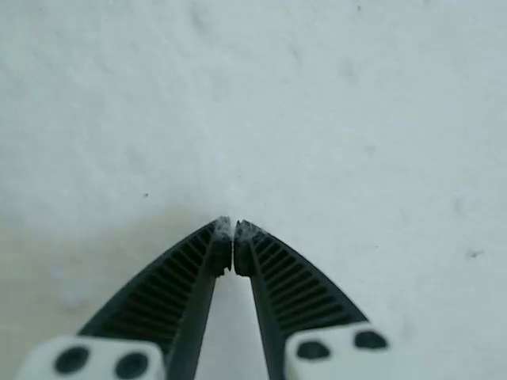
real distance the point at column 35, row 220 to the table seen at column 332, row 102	14.1 cm
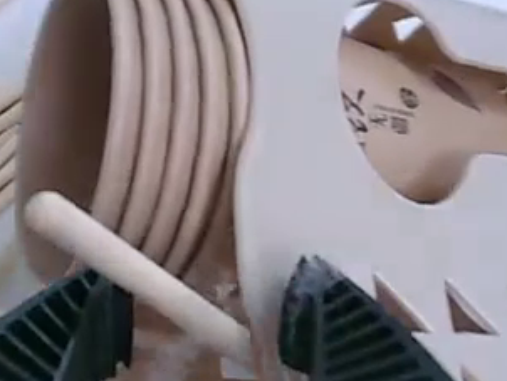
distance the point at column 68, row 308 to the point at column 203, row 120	5.3 cm
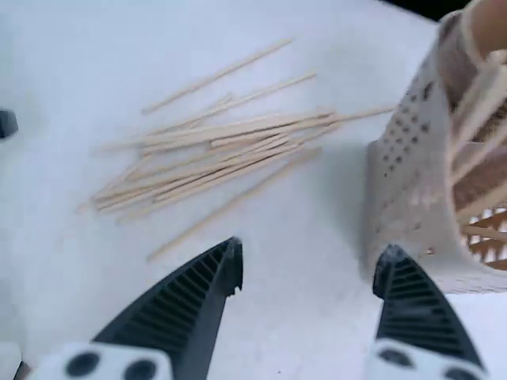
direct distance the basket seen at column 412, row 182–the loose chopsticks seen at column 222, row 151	19.0 cm
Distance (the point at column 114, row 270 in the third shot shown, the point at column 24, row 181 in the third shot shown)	12.9 cm
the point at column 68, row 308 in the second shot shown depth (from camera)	11.9 cm
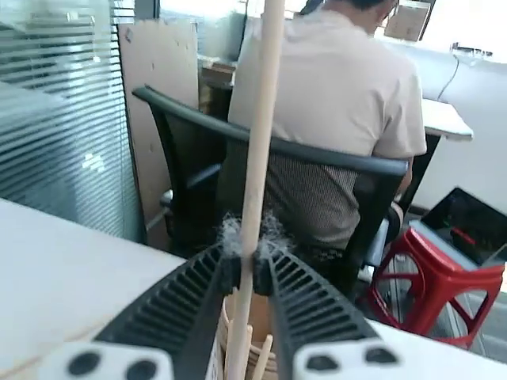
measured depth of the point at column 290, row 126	66.8 cm
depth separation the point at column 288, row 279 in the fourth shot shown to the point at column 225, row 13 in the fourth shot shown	127.2 cm
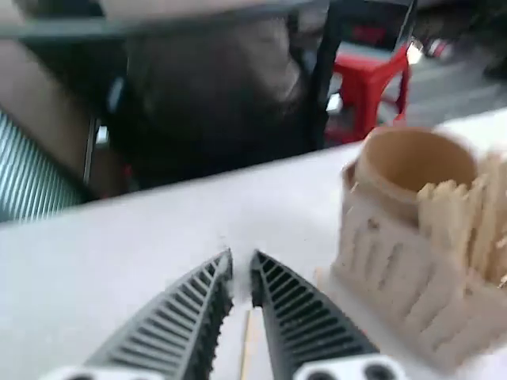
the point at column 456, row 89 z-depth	176.4 cm
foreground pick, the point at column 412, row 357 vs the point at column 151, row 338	the point at column 151, row 338
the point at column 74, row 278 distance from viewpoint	40.3 cm
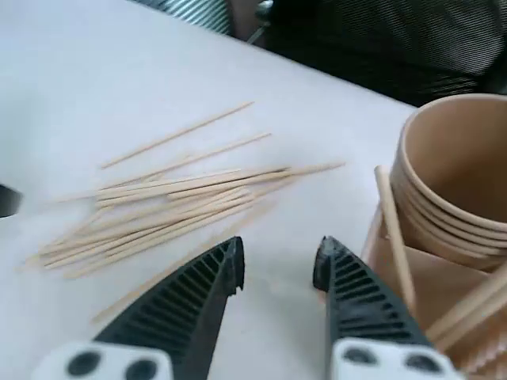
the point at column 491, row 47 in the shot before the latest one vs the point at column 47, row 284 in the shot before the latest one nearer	the point at column 47, row 284 in the shot before the latest one
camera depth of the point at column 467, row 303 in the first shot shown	17.5 cm
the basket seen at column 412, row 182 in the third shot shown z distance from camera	23.1 cm
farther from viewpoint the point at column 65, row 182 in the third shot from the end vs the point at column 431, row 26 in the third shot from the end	the point at column 431, row 26 in the third shot from the end
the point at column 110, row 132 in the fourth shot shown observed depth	104.2 cm
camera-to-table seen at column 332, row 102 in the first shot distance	17.1 cm
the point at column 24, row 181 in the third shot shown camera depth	35.1 cm
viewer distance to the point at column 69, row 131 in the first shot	15.5 cm
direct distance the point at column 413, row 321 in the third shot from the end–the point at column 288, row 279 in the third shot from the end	126.4 cm
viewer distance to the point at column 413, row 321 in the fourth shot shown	117.8 cm
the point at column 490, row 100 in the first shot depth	18.2 cm
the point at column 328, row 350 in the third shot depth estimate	31.2 cm
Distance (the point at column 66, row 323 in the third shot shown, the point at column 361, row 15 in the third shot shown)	43.0 cm
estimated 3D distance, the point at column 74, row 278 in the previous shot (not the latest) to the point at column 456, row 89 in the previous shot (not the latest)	191.7 cm
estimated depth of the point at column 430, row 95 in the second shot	19.0 cm
